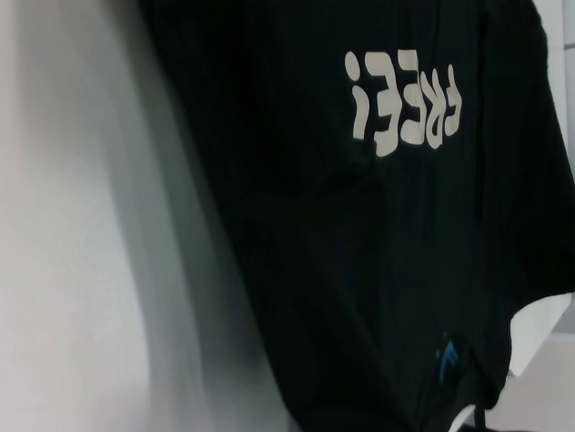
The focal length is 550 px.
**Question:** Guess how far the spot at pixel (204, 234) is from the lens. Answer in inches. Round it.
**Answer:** Around 7 inches

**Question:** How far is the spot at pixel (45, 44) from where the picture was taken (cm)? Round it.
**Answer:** Around 14 centimetres

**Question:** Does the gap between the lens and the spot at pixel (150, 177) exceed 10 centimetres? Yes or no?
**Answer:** Yes

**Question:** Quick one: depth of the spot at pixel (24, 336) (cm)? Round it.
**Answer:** Around 13 centimetres

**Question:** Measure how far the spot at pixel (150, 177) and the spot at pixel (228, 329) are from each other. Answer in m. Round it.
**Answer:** Around 0.06 metres

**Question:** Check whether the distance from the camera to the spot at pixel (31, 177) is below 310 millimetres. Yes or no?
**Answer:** Yes

